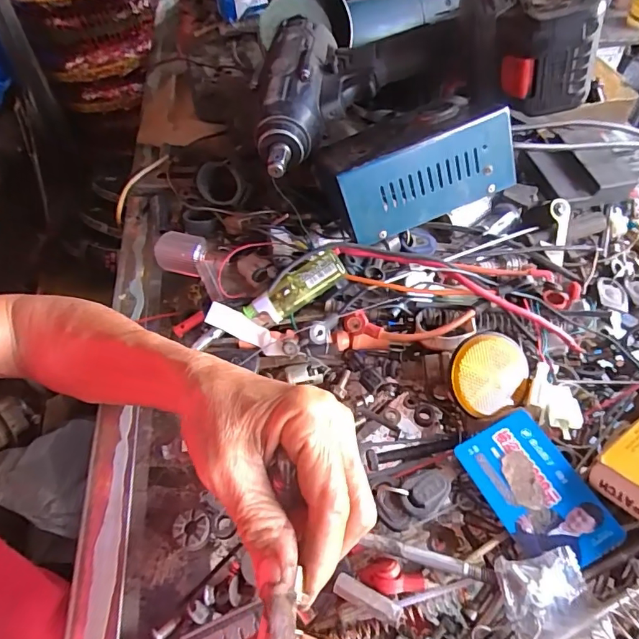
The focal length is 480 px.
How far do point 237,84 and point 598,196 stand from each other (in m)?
0.393

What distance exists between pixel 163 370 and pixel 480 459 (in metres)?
0.199

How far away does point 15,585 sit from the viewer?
1.237 feet

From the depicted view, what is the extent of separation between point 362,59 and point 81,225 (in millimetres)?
961

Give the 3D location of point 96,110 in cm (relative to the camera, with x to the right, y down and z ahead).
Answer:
(-58.7, -54.9, 125.2)

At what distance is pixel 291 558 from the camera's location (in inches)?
7.61

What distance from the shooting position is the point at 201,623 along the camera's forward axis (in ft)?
0.851

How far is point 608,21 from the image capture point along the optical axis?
5.509 ft

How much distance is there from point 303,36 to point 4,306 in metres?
0.327

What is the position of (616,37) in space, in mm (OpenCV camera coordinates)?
(1027, -974, 1641)

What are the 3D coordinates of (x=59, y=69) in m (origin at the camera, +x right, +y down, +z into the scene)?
(-0.637, -0.612, 1.166)

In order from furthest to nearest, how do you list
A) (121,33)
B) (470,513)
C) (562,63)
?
(121,33)
(562,63)
(470,513)

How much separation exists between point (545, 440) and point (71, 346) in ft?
1.031

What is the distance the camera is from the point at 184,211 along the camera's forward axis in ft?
1.446

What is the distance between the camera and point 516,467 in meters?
0.286

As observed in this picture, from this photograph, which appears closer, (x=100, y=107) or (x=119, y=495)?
(x=119, y=495)

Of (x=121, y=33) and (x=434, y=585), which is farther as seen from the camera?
(x=121, y=33)

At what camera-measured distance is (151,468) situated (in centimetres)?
32.1

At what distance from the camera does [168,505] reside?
30.6 cm

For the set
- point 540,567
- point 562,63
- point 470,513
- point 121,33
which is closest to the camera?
point 540,567

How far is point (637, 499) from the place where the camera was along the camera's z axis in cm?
25.7

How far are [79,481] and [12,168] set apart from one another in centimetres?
72.3
